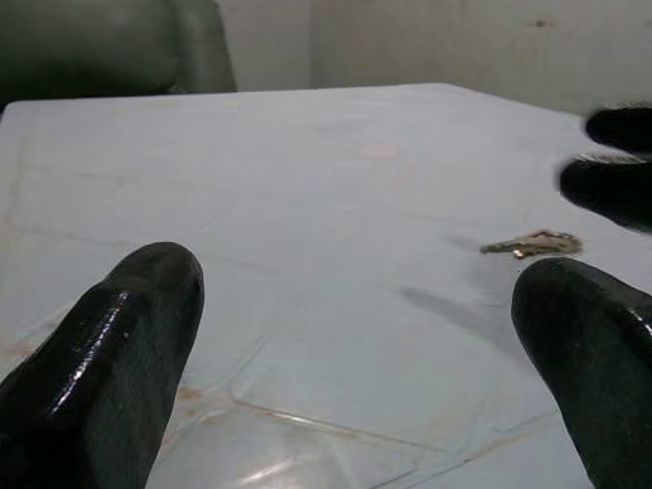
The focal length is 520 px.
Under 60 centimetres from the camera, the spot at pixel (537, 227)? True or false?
true
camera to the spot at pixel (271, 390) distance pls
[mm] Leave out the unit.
232
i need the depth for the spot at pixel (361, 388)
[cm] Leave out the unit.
23
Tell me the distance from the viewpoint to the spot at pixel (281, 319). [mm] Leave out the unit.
279
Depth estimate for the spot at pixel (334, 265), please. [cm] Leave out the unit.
34
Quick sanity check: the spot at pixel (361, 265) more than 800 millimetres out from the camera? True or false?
false
